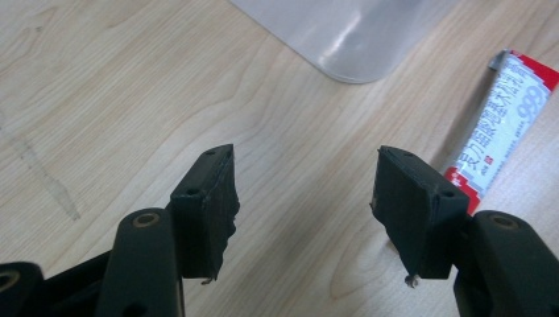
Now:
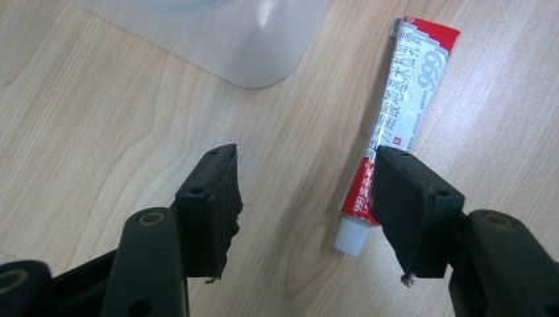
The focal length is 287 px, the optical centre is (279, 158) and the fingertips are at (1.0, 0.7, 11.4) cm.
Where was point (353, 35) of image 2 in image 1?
[452, 58]
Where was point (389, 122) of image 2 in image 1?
[483, 139]
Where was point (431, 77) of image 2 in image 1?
[530, 110]
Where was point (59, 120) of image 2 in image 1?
[146, 68]
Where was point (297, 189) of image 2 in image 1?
[366, 187]
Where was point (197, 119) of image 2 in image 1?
[281, 97]
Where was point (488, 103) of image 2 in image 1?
out of view
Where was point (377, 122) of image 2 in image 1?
[471, 137]
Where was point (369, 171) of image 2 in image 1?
[455, 181]
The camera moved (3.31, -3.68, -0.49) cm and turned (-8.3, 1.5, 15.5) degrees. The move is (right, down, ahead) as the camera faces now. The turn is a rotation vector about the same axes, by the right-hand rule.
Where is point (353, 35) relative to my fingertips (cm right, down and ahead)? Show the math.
Same point in image 1: (452, 58)
Lens distortion: small
Without the rotation = (452, 58) rotated by (8.3, -1.5, -15.5) degrees = (414, -35)
Parallax in y = -35 − 35 = -70 px
Pixels from centre = -35 − 158 = -193 px
Depth = (focal length × move down − pixels from centre × move ahead) ÷ parallax = (287 × (-3.68) − (-193) × (-0.49)) ÷ (-70) = (-1056.16 − 94.57) ÷ (-70) = -1150.73 ÷ (-70) = 16.4 cm
Right of the camera = (x − centre x) × depth ÷ focal length = (353 − 279) × 16.4 ÷ 287 = 4.2 cm
Down from the camera = (y − centre y) × depth ÷ focal length = (35 − 158) × 16.4 ÷ 287 = -7.0 cm
From the fingertips = (right, down, depth) − fingertips = (4.2, -7.0, 16.4) − (1.0, 0.7, 11.4) = (3.2, -7.7, 5.0) cm
Between the fingers? no
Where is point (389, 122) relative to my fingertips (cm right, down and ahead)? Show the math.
Same point in image 1: (483, 139)
Lens distortion: small
Without the rotation = (483, 139) rotated by (8.3, -1.5, -15.5) degrees = (460, 43)
Parallax in y = 43 − 122 = -79 px
Pixels from centre = 43 − 158 = -115 px
Depth = (focal length × move down − pixels from centre × move ahead) ÷ parallax = (287 × (-3.68) − (-115) × (-0.49)) ÷ (-79) = (-1056.16 − 56.35) ÷ (-79) = -1112.51 ÷ (-79) = 14.1 cm
Right of the camera = (x − centre x) × depth ÷ focal length = (389 − 279) × 14.1 ÷ 287 = 5.4 cm
Down from the camera = (y − centre y) × depth ÷ focal length = (122 − 158) × 14.1 ÷ 287 = -1.8 cm
From the fingertips = (right, down, depth) − fingertips = (5.4, -1.8, 14.1) − (1.0, 0.7, 11.4) = (4.4, -2.5, 2.7) cm
Between the fingers? no
